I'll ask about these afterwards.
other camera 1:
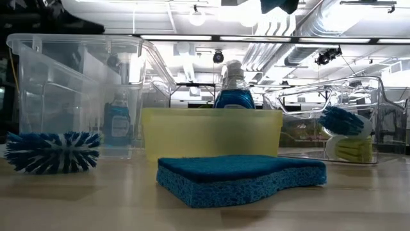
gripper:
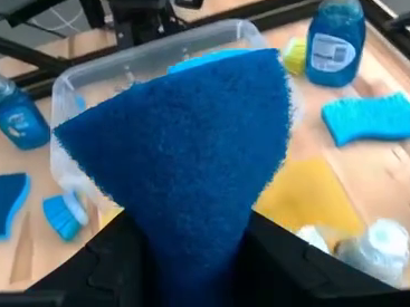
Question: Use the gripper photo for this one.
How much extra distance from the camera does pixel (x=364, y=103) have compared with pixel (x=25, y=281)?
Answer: around 0.083 m

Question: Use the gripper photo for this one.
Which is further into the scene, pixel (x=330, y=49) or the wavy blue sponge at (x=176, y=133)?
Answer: pixel (x=330, y=49)

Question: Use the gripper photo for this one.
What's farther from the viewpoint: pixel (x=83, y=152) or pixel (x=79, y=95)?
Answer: pixel (x=79, y=95)

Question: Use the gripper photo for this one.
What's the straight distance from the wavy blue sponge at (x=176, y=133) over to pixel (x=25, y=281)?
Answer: around 0.455 m

